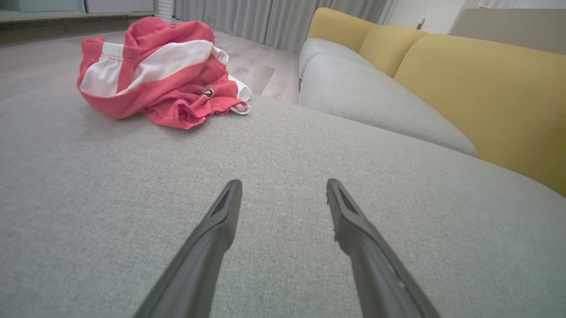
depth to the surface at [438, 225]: 23.9 cm
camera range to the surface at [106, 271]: 14.0 cm
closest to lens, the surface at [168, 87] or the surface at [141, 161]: the surface at [141, 161]
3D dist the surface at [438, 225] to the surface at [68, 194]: 36.1 cm
